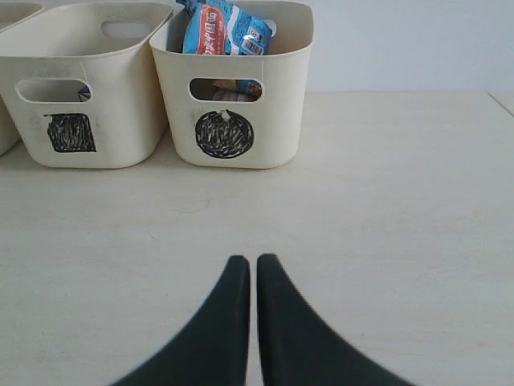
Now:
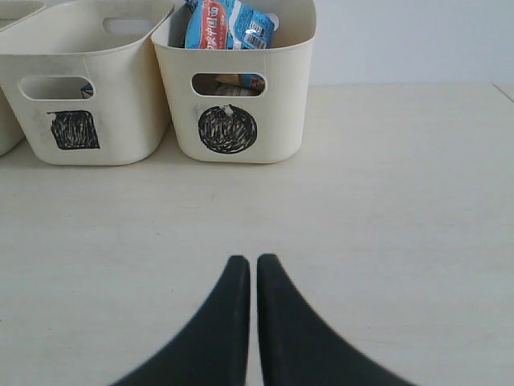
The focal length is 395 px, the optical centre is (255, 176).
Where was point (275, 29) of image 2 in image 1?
[272, 35]
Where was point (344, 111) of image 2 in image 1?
[341, 117]
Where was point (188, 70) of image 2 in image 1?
[185, 75]
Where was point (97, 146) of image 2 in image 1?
[93, 149]
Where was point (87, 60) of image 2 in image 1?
[85, 64]
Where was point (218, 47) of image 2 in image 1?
[216, 52]
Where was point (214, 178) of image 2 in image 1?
[210, 182]
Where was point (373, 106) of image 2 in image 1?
[368, 113]
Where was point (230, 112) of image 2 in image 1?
[227, 117]
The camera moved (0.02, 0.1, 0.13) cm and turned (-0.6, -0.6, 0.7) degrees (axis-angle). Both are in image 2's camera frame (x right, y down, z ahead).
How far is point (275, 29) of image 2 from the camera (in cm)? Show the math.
Same point in image 1: (272, 35)
Lens distortion: small
Corrected for the turn = (272, 35) rotated by (0.6, 0.6, -0.7) degrees = (274, 30)
Parallax in x = 274 - 275 = -1 px, too small to triangulate
Estimated depth ≈ 59.5 cm
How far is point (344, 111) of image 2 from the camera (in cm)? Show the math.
Same point in image 1: (341, 117)
Lens distortion: small
Corrected for the turn = (341, 117) rotated by (0.6, 0.6, -0.7) degrees = (345, 112)
Parallax in x = 345 - 344 = 1 px, too small to triangulate
Estimated depth ≈ 58.7 cm
